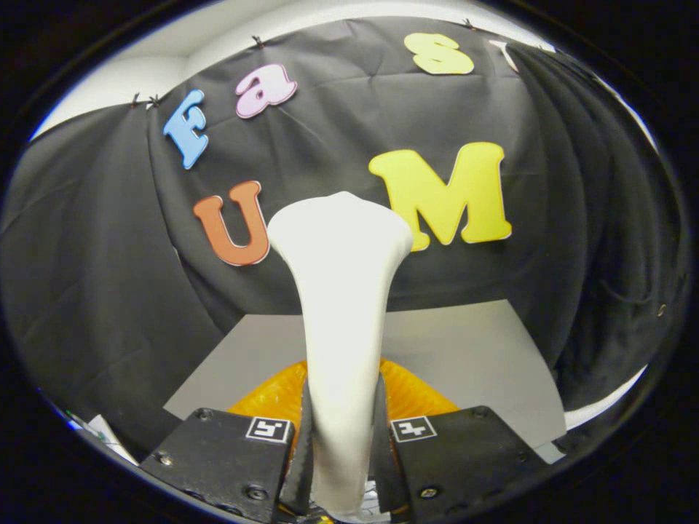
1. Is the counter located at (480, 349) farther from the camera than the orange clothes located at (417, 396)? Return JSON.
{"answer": true}
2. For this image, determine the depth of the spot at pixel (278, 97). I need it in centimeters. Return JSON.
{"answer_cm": 47.3}
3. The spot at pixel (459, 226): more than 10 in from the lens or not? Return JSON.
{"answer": true}
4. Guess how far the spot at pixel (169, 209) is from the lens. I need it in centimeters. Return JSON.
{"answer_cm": 65.2}
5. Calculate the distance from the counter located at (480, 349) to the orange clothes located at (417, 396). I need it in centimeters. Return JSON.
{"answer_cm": 23.5}
